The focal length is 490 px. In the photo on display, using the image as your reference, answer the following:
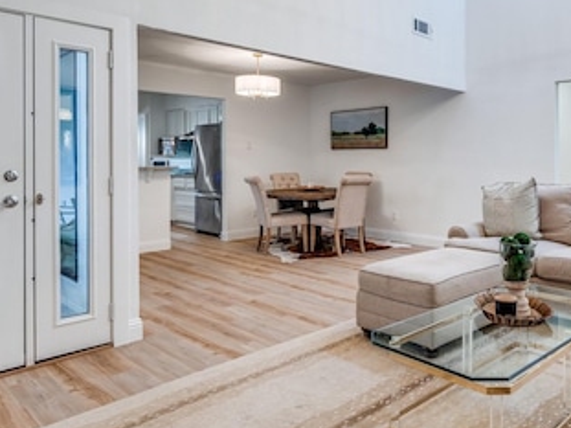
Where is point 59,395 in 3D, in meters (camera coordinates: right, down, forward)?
(-1.04, 0.86, 2.74)

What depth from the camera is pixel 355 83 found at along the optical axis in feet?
23.0

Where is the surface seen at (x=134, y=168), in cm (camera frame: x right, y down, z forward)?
(-91, -31, 335)

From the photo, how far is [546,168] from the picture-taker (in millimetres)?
4944

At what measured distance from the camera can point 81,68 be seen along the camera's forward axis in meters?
3.13

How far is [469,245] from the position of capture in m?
3.63

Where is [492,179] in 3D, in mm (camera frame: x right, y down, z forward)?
(2470, -410, 5481)

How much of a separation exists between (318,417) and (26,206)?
6.44ft

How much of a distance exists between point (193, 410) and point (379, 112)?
5125 millimetres

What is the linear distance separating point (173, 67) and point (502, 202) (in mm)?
4421

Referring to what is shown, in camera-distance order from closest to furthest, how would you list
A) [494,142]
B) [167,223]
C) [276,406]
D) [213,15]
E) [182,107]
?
1. [276,406]
2. [213,15]
3. [494,142]
4. [167,223]
5. [182,107]

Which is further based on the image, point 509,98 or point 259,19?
point 509,98

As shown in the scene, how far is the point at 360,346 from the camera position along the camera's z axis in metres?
3.02

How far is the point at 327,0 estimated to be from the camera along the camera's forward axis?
4238 mm

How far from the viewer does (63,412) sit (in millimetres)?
2565

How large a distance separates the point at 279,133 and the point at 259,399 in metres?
5.46

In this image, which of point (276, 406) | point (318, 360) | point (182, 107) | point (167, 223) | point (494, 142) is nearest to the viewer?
point (276, 406)

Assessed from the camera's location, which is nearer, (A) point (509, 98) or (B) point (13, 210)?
(B) point (13, 210)

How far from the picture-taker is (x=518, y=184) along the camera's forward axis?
386 cm

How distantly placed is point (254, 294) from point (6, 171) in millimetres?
2054

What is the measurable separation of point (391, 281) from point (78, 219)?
1.91m

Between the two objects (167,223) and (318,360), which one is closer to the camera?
(318,360)

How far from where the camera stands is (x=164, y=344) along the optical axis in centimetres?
334
